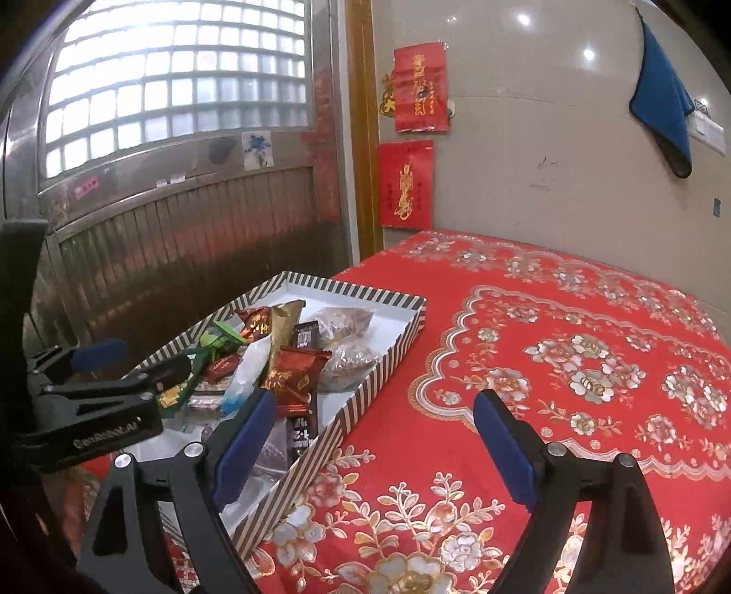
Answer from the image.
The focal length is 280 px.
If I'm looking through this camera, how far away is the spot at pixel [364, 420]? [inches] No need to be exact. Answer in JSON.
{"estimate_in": 9}
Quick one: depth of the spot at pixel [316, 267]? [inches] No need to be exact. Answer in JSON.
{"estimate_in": 29}
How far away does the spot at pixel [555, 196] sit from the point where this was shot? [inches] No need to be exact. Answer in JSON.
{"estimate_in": 21}
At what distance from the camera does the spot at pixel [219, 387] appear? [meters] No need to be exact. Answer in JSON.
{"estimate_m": 0.22}
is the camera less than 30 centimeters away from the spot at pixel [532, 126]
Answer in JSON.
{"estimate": false}
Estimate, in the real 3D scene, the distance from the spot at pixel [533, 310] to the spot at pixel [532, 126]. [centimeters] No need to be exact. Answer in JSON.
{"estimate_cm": 50}
